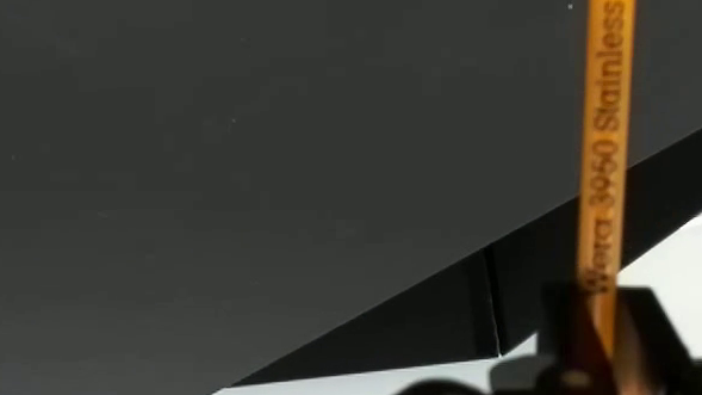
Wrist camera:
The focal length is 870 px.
Let me know the depth of the spot at (353, 10). I need it in cm.

38.0

Need depth of the spot at (309, 87) from the camera. I need it in cm.

42.1

the depth at the spot at (285, 111)? I need it in cm.

43.5

camera to the spot at (212, 386) distance pls
I need it in cm.

70.8

Give me the range from the camera to the spot at (559, 130). I need it in cm.

45.4

please estimate depth for the spot at (103, 71)
I need it in cm.

40.7

